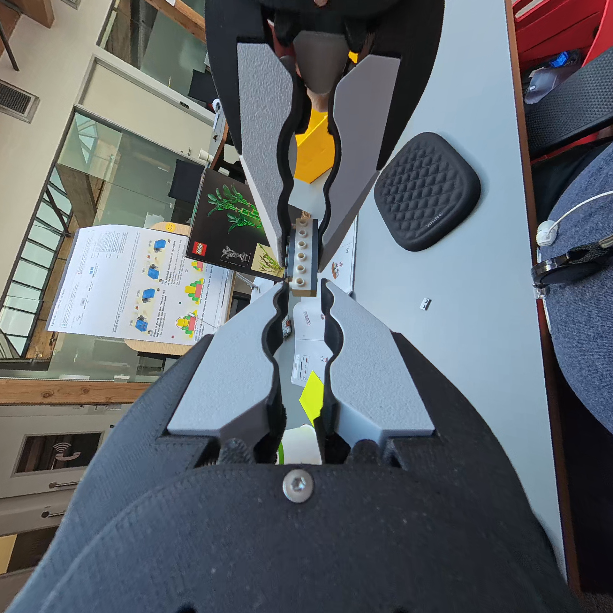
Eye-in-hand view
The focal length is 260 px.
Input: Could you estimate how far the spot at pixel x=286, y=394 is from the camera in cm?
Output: 60
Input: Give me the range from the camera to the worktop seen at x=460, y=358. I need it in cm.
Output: 30
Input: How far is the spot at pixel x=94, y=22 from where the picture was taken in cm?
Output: 398
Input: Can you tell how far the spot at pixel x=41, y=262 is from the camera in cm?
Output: 355
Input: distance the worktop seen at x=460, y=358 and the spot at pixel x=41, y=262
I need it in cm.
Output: 508
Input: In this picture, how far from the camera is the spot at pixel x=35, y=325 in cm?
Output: 355
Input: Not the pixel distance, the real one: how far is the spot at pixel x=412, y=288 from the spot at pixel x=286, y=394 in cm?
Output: 38
